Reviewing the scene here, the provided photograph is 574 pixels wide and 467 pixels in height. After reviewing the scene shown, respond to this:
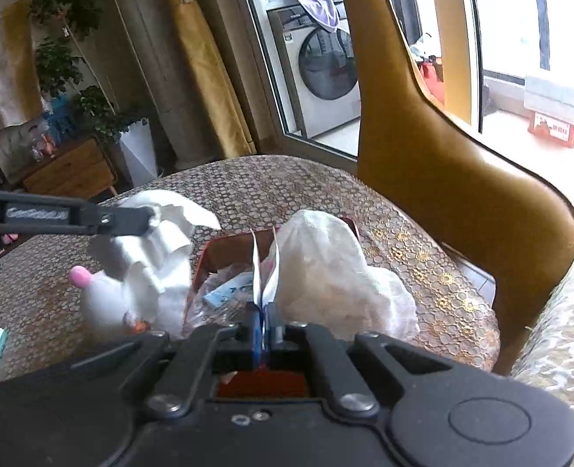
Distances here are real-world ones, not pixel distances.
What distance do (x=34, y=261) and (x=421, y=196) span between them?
0.869m

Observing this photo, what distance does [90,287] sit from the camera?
1.013 feet

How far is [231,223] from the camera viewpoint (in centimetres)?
49.5

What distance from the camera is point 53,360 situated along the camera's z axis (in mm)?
338

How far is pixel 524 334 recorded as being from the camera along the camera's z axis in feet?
1.364

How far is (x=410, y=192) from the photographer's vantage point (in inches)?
27.38

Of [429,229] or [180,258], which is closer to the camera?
[180,258]

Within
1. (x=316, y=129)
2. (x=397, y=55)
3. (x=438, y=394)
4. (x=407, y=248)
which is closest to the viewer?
(x=438, y=394)

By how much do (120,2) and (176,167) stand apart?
3.462ft

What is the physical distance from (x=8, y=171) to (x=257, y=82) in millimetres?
1613

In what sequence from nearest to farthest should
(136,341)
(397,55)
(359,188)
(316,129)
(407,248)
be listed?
(136,341) → (407,248) → (359,188) → (397,55) → (316,129)

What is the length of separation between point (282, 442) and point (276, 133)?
5.635ft

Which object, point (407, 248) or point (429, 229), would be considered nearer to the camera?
point (407, 248)

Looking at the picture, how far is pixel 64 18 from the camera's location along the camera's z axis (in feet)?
3.719

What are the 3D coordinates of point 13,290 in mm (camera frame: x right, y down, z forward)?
(-568, 122, 495)

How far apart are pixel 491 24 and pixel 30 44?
9.074 ft

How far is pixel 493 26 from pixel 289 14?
1338 millimetres

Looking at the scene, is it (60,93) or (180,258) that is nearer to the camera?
(180,258)

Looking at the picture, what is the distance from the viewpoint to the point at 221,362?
95mm

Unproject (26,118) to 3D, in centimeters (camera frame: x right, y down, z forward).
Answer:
(-146.2, -65.8, 132.5)

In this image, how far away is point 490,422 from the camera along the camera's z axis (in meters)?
0.049

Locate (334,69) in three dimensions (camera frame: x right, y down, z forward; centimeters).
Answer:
(28.8, -94.3, 171.0)

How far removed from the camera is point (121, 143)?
5.037ft
